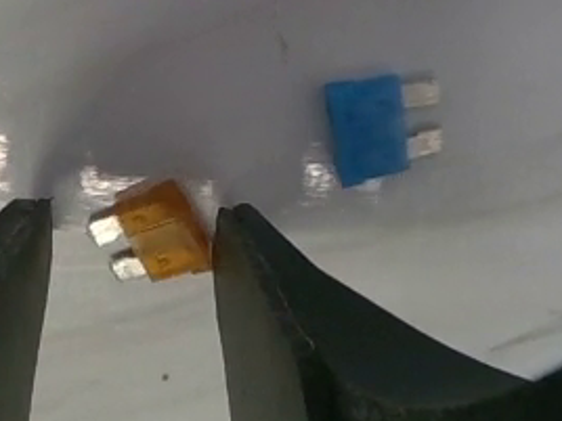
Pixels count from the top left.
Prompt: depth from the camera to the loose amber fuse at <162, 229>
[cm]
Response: 14.4 centimetres

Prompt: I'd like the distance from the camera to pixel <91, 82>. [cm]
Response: 13.3 centimetres

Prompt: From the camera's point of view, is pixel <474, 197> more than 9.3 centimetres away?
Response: yes

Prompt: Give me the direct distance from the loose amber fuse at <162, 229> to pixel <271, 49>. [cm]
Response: 3.7 centimetres

